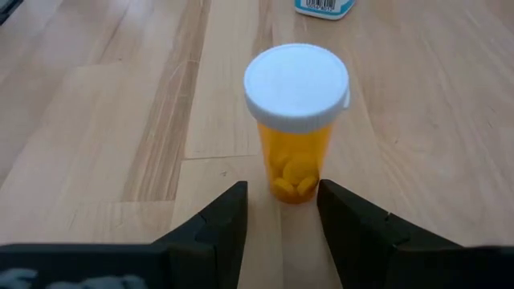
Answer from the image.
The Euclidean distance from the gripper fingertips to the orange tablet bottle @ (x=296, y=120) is 5.0 cm.
